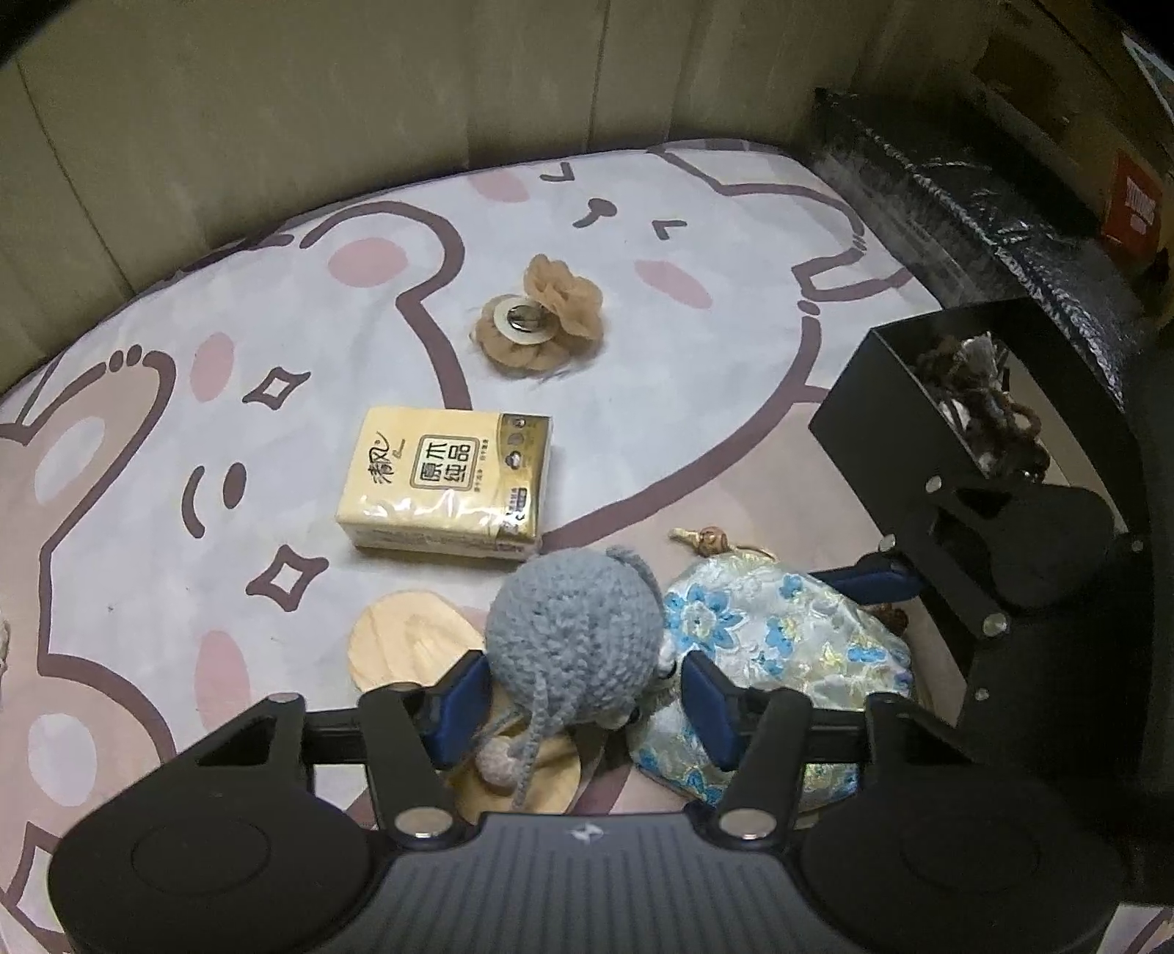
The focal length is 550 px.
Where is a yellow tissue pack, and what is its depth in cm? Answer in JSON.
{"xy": [434, 481], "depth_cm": 18.8}
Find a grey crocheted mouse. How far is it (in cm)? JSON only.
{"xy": [577, 621], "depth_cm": 13.8}
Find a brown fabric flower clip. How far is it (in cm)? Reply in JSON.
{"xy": [552, 326], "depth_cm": 23.9}
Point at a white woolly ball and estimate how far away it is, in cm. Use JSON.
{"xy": [499, 766], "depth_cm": 14.5}
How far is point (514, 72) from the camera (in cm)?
25.4
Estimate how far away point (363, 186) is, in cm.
28.9
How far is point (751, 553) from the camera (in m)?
0.21
